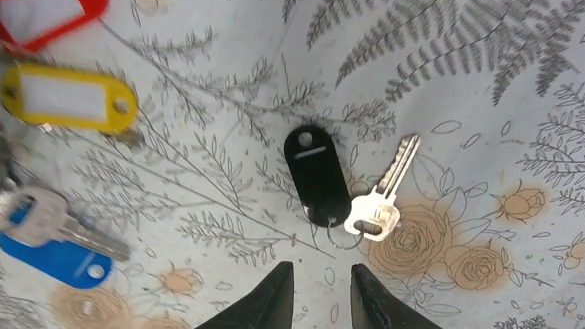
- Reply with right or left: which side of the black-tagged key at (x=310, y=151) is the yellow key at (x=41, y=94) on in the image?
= left
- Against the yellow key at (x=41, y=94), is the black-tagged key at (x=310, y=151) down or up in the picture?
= down
